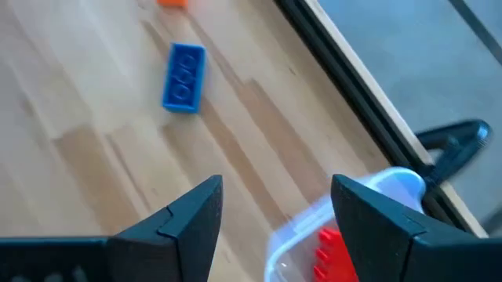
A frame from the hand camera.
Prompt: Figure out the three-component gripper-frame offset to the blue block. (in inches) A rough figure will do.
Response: left: 3 inches, then up: 1 inch, then forward: 6 inches

